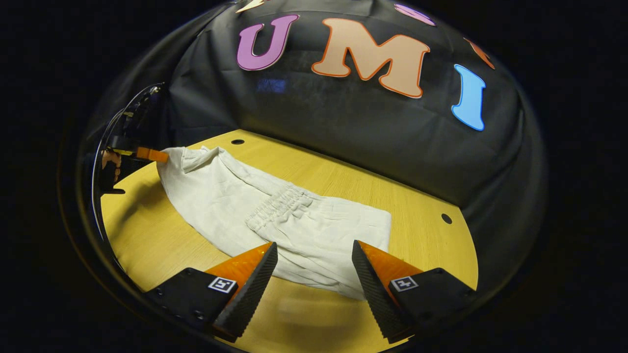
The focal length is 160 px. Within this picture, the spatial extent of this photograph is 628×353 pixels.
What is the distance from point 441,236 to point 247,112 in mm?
901

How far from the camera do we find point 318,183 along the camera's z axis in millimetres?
459

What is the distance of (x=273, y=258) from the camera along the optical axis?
0.416 ft

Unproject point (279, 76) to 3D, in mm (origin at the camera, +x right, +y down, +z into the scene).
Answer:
(-127, -431, 442)

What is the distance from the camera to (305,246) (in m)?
0.224

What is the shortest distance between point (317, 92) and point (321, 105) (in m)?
0.055

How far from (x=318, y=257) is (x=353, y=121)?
470 millimetres

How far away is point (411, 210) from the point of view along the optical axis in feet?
1.363

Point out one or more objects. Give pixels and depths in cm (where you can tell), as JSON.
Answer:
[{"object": "table", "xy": [147, 240]}, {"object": "elastic waist", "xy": [277, 206], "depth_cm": 26.5}]

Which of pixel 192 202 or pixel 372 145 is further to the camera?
pixel 372 145

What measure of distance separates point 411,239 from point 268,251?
0.350 meters

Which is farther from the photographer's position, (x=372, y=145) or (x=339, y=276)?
(x=372, y=145)

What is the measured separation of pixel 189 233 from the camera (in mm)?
207

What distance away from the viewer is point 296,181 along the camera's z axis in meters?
0.447

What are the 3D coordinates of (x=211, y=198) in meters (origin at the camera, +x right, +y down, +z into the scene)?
(-0.223, 0.045, 0.283)

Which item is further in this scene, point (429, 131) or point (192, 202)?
point (429, 131)

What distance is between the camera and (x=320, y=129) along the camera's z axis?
546mm

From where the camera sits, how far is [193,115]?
67.3cm
